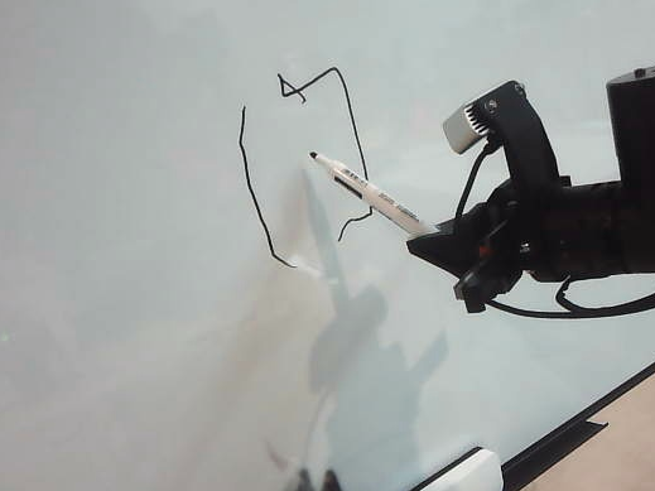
**Question:** Relative to the camera, is the marker pen seen at column 371, row 192 nearer than pixel column 401, row 419?
**Answer:** yes

**Question:** Which is closer: pixel column 362, row 425, pixel column 217, row 347?
**Answer:** pixel column 217, row 347

**Question:** Quick one: depth of pixel column 266, row 56?
**Answer:** 44.9cm

**Question:** Is the distance from the camera to pixel column 486, row 237 smaller than the distance from the camera to pixel column 160, row 462?
**Answer:** yes

**Question:** Kindly provide the distance between pixel column 362, row 425 and the marker pen seen at column 371, row 192.
**Answer:** 24.7cm

**Question:** Depth estimate for pixel column 438, row 205, please.
**Answer:** 55.1cm

**Question:** dist pixel column 217, row 347 to pixel column 160, row 462?
**Answer:** 10.1cm

**Question:** From pixel column 266, row 56, how far is pixel column 438, row 205?
**Answer:** 21.2cm

